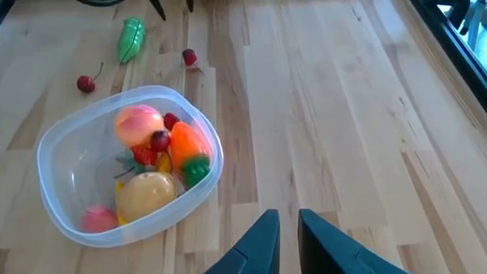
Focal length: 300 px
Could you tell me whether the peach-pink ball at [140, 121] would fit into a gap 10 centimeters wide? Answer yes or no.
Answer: Yes.
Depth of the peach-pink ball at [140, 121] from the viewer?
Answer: 33.4 centimeters.
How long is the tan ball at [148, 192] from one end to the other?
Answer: 5.9 centimeters.
